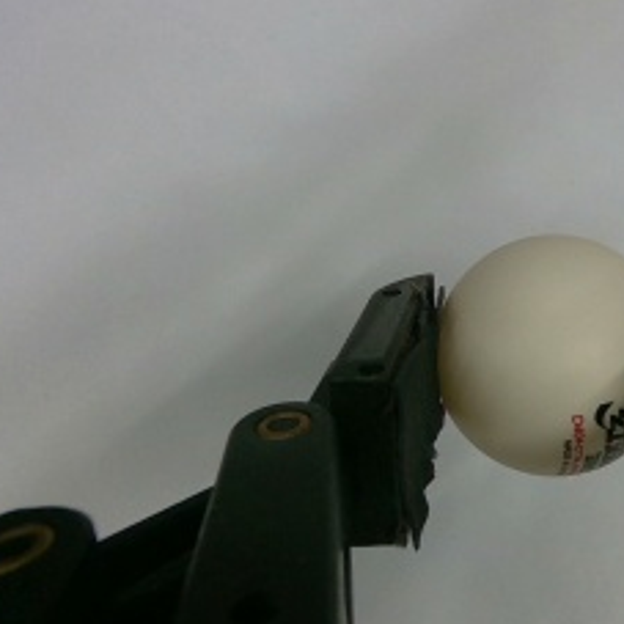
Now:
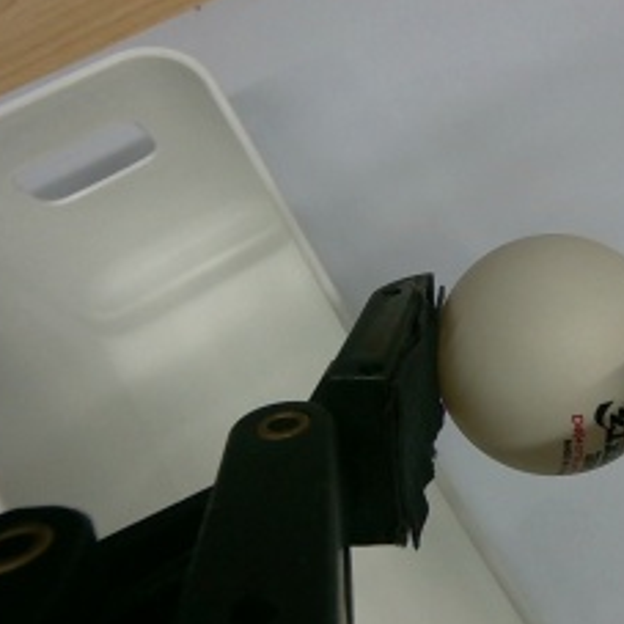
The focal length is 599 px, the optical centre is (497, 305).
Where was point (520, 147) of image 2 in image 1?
[87, 385]
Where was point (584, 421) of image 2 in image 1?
moved
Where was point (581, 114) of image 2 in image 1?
[184, 307]
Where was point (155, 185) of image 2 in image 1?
out of view
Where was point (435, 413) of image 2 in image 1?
on the gripper
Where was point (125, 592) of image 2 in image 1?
on the gripper
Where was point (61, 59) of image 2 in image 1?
out of view
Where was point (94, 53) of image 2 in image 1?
out of view
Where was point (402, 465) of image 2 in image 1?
on the gripper
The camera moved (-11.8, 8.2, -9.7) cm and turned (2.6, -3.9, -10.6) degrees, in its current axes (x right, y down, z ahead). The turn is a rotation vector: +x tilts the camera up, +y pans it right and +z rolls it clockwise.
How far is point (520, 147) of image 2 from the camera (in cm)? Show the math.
Match in image 1: (87, 385)
Lens distortion: small
With the camera's turn undone = (87, 385) rotated by (-2.6, 3.9, 10.6) degrees = (133, 338)
Parallax in x = 133 - 520 = -387 px
Pixels from centre = 133 - 497 = -364 px
Depth = (focal length * move right - pixels from centre * move ahead) / parallax = (599 * (-11.8) - (-364) * (-9.7)) / (-387) = (-7068.2 - 3530.8) / (-387) = -10599 / (-387) = 27.4 cm
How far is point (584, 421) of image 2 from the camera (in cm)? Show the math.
Match in image 1: it moved, so can't triangulate
Depth by eye: about 8.6 cm
